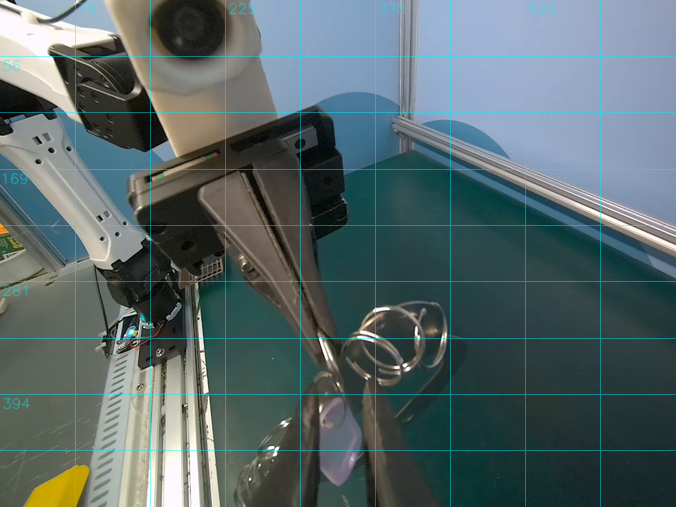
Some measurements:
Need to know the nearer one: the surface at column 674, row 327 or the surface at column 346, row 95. The surface at column 674, row 327.
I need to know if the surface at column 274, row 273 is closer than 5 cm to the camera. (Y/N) N.
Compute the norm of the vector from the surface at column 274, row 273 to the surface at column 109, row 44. Roughly 23.4 cm.
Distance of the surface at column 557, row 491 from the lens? Roughly 30.6 cm.
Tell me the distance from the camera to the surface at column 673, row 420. Roughly 33.3 cm.
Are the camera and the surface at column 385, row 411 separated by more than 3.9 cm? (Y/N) Y.
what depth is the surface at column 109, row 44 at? Roughly 20.4 cm.
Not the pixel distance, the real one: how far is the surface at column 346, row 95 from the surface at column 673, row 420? Roughly 83.1 cm.
